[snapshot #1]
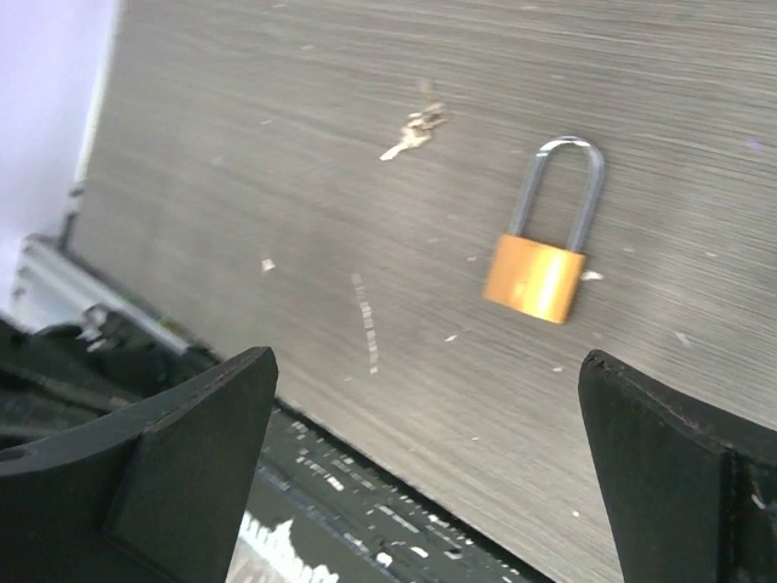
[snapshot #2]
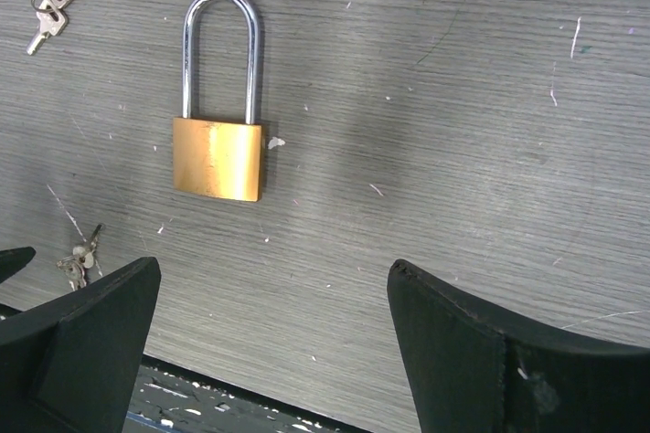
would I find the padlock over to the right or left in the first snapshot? right
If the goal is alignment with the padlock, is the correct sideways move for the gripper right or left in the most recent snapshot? left
